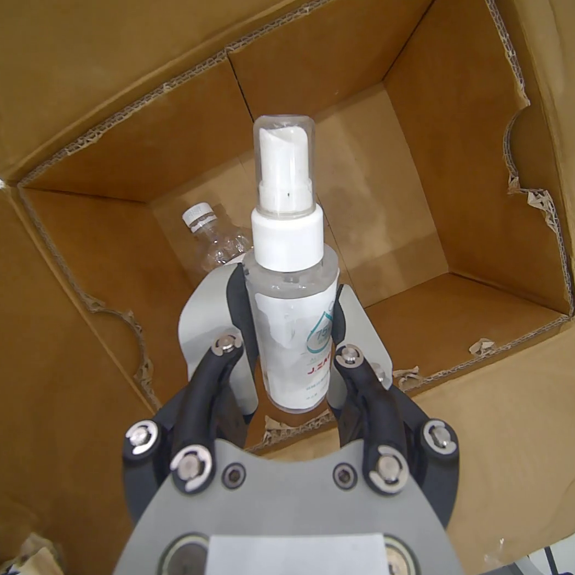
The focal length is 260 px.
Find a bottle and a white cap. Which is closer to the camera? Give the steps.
Bottle: pixel (291, 271), depth ≈ 10.0 cm
White cap: pixel (201, 210), depth ≈ 25.4 cm
Comparison: 10.0 < 25.4
Closer: bottle
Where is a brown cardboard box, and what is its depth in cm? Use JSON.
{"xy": [113, 115], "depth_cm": 13.8}
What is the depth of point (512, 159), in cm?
16.6
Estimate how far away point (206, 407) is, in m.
0.077
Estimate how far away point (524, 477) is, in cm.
15.2
